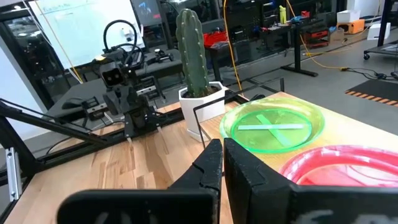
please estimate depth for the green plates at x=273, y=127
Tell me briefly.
About 326 millimeters.
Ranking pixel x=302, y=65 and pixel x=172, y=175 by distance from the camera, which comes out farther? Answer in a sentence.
Pixel x=302, y=65 is deeper.
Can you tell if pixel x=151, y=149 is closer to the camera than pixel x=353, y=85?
Yep
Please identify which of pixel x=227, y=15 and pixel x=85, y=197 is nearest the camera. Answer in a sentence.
Pixel x=85, y=197 is closer to the camera.
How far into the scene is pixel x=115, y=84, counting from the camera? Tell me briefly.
Somewhere near 505 millimeters.
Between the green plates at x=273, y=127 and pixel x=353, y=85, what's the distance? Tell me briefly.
Best guess: 2687 millimeters.
